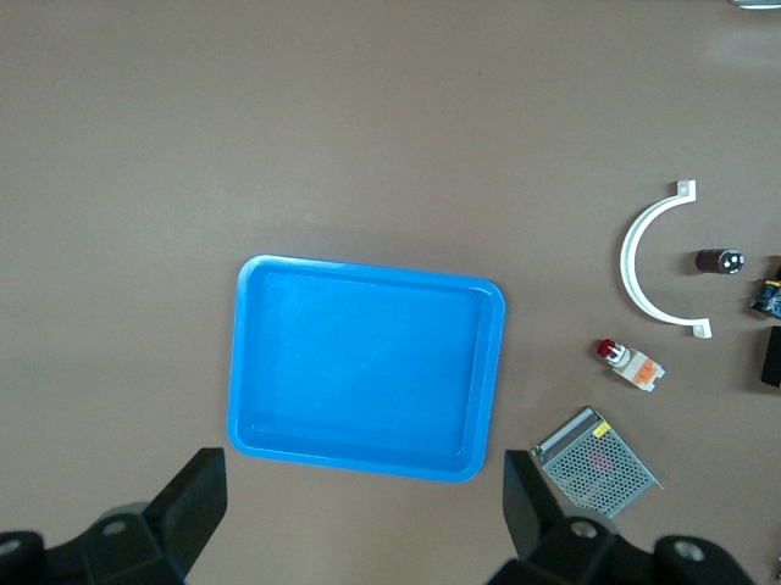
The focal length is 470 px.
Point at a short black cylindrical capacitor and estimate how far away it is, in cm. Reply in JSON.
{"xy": [712, 261], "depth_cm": 56.9}
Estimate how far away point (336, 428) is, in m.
0.63
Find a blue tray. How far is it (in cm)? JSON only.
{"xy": [364, 365], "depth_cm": 62.3}
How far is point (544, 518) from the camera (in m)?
0.11
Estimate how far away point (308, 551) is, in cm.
65.1
